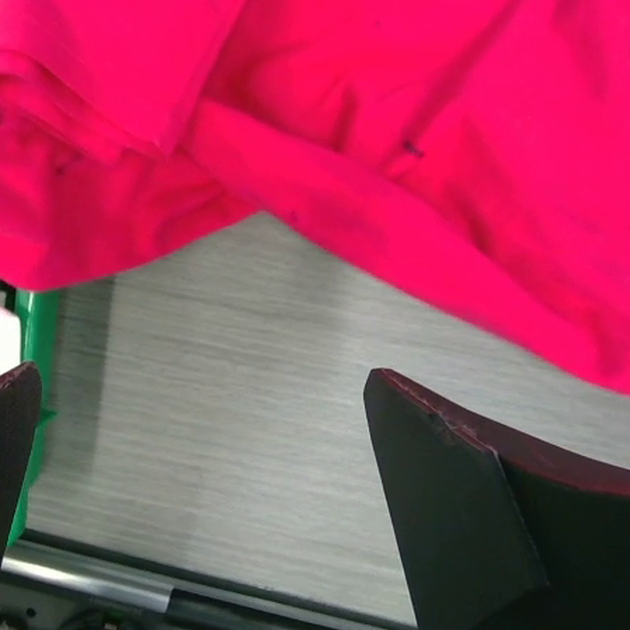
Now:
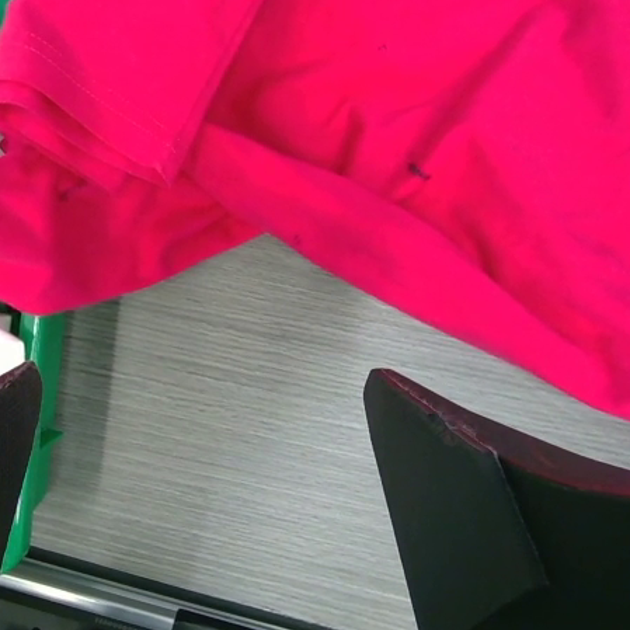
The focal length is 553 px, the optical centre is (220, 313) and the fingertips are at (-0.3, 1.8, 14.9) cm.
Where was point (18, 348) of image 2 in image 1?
[14, 325]
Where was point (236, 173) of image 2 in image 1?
[232, 148]
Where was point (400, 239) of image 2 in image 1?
[395, 215]
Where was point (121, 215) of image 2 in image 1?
[118, 190]
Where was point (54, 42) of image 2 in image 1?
[51, 12]
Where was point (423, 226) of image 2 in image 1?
[417, 203]
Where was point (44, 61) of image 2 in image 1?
[41, 30]
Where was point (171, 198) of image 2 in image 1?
[168, 174]
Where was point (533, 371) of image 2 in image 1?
[523, 345]
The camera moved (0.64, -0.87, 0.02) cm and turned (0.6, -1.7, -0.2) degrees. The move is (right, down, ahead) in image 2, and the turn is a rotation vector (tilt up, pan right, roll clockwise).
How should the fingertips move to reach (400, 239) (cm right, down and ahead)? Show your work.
Match in image 1: (395, 215)
Lens distortion: small
Corrected for the turn = (395, 215) rotated by (-0.6, 1.7, 0.2) degrees = (413, 221)
Shift in y = 221 - 239 = -18 px
Pixels from centre = 221 - 313 = -92 px
Depth = (focal length * move down - pixels from centre * move ahead) / shift = (553 * (-0.87) - (-92) * 0.02) / (-18) = (-481.11 - (-1.84)) / (-18) = -479.27 / (-18) = 26.6 cm
Right of the camera = (x - centre x) * depth / focal length = (400 - 220) * 26.6 / 553 = 8.7 cm
Down from the camera = (y - centre y) * depth / focal length = (239 - 313) * 26.6 / 553 = -3.6 cm
From the fingertips = (right, down, depth) - fingertips = (8.7, -3.6, 26.6) - (-0.3, 1.8, 14.9) = (9.0, -5.4, 11.7) cm
Between the fingers? no
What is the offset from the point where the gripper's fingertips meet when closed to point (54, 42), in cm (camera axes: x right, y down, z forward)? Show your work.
Match in image 1: (51, 12)
Lens distortion: small
Corrected for the turn = (51, 12) rotated by (-0.6, 1.7, 0.2) degrees = (71, 21)
Shift in y = 21 - 42 = -21 px
Pixels from centre = 21 - 313 = -292 px
Depth = (focal length * move down - pixels from centre * move ahead) / shift = (553 * (-0.87) - (-292) * 0.02) / (-21) = (-481.11 - (-5.84)) / (-21) = -475.27 / (-21) = 22.6 cm
Right of the camera: about -6.9 cm
Down from the camera: about -11.2 cm
From the fingertips = (right, down, depth) - fingertips = (-6.9, -11.2, 22.6) - (-0.3, 1.8, 14.9) = (-6.6, -13.0, 7.7) cm
Between the fingers? no
